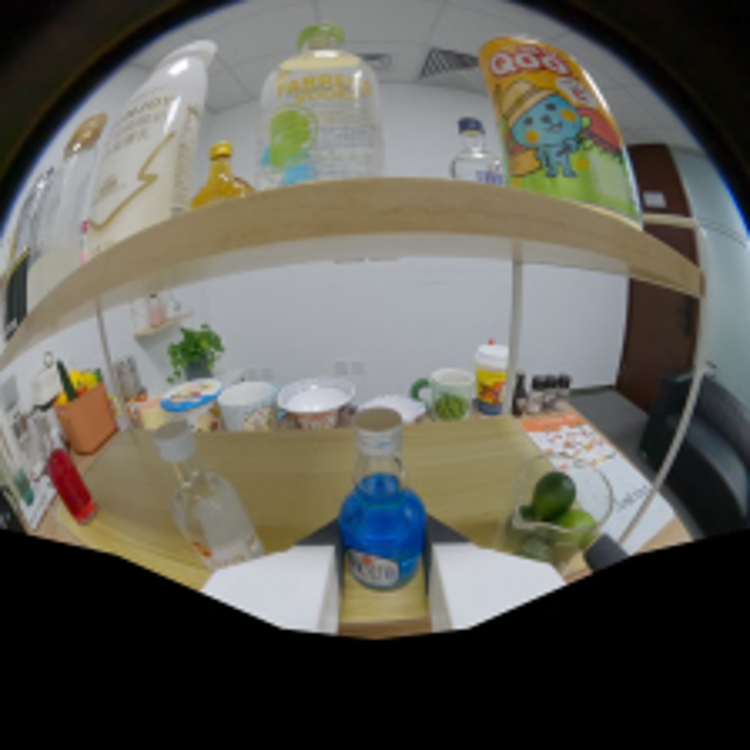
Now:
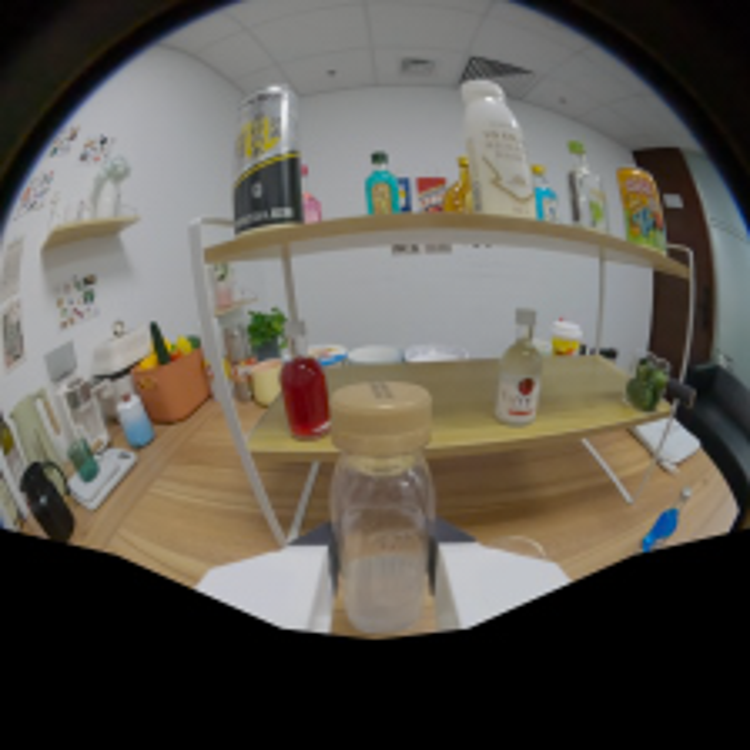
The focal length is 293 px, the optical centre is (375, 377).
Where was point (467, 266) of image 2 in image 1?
[416, 274]
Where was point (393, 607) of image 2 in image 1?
moved
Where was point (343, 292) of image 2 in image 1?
[285, 305]
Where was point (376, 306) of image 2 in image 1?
[319, 318]
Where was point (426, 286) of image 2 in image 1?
[372, 296]
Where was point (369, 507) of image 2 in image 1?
moved
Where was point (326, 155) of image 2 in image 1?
hidden
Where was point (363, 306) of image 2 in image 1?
[305, 318]
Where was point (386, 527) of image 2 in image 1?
moved
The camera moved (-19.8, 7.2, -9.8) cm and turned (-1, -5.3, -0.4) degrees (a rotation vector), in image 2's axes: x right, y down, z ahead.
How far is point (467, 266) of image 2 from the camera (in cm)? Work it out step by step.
In image 1: (416, 274)
Lens distortion: too large to triangulate
Estimated depth ≈ 186.3 cm
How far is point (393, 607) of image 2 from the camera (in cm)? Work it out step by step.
In image 1: it moved, so can't triangulate
Estimated depth ≈ 9.3 cm
